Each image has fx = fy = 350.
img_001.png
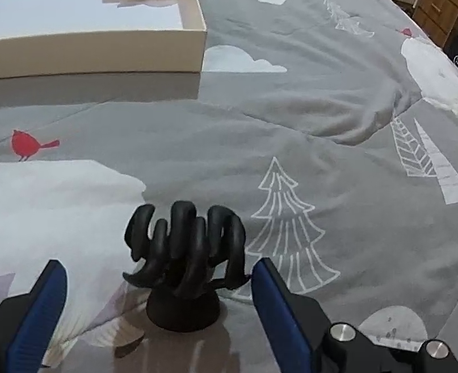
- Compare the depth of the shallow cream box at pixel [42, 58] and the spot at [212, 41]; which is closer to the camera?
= shallow cream box at pixel [42, 58]
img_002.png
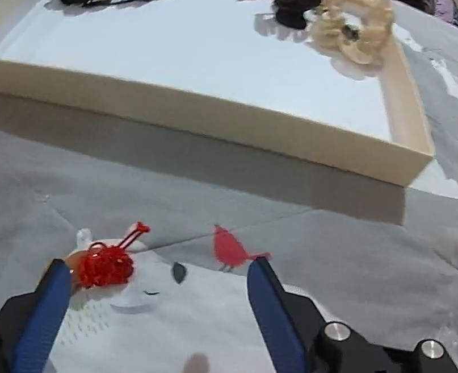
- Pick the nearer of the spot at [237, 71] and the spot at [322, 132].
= spot at [322, 132]
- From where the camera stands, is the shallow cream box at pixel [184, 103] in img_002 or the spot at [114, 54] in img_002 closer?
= shallow cream box at pixel [184, 103] in img_002
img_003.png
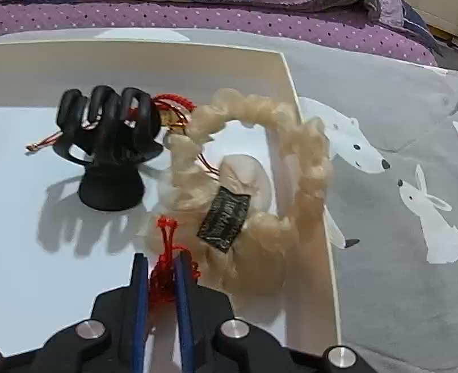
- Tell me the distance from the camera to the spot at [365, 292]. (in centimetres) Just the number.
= 14.9
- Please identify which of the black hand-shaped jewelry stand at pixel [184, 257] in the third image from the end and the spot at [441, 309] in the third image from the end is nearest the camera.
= black hand-shaped jewelry stand at pixel [184, 257] in the third image from the end
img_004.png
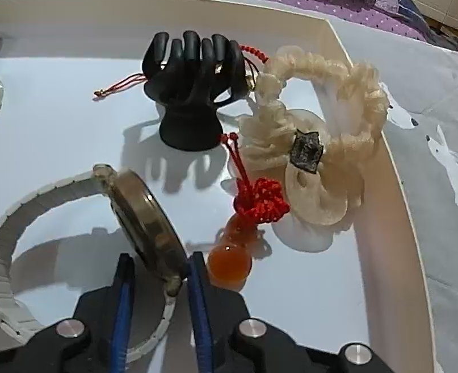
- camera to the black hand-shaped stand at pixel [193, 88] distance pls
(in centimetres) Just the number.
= 14.6
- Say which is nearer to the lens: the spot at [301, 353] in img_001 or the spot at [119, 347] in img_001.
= spot at [301, 353] in img_001
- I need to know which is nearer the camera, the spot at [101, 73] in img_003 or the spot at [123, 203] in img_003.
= spot at [123, 203] in img_003
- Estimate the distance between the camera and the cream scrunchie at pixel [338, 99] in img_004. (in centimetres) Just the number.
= 17.4
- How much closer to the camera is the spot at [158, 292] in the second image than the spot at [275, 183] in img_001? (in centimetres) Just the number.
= 3.7
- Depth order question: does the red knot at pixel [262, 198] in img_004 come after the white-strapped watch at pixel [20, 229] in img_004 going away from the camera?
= yes
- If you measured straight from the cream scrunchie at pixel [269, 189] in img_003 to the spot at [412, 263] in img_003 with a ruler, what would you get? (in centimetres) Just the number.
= 8.5
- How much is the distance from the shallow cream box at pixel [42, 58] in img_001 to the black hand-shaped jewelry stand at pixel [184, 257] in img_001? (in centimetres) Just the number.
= 17.1
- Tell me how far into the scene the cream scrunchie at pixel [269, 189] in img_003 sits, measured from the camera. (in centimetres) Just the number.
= 16.9
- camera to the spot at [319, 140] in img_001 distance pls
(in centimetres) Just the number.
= 21.6
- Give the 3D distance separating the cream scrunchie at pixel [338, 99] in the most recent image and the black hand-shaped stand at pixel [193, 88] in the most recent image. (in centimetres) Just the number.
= 7.8
